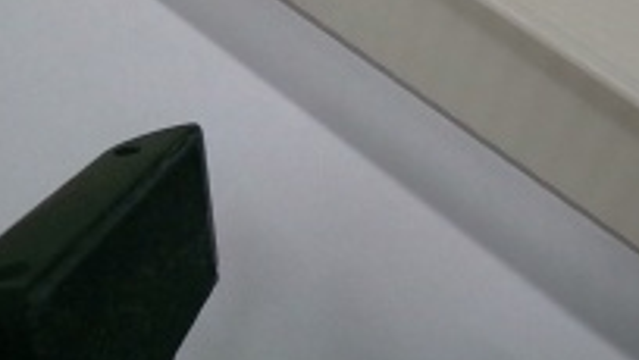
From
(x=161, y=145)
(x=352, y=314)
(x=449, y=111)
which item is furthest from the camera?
(x=449, y=111)

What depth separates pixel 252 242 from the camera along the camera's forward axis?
139mm

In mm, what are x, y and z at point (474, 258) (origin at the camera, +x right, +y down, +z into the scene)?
(32, 16, 139)

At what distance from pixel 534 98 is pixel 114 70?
9.3cm

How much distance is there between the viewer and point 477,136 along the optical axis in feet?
0.51

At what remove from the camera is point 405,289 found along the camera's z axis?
0.441ft

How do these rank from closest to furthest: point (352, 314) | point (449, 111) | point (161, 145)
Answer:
point (161, 145) < point (352, 314) < point (449, 111)

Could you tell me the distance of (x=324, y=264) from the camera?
0.14m

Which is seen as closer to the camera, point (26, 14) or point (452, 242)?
point (452, 242)

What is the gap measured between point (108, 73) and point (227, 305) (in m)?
0.06

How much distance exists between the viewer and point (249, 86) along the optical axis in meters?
0.16

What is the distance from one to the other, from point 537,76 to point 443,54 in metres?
0.02

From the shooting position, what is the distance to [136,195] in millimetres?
79

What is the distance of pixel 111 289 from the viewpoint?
0.243 ft

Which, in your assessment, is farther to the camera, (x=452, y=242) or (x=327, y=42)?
(x=327, y=42)

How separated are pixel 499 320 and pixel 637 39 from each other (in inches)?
3.76

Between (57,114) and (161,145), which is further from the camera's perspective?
(57,114)

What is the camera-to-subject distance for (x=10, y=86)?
15.7 centimetres

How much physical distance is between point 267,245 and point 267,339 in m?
0.02

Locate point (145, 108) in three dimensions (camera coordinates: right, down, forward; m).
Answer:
(-0.037, -0.016, 0.156)

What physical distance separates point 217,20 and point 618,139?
3.96 inches

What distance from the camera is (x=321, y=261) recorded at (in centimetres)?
13.7

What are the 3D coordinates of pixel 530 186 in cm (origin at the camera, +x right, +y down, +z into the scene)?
(4.7, 0.2, 14.8)
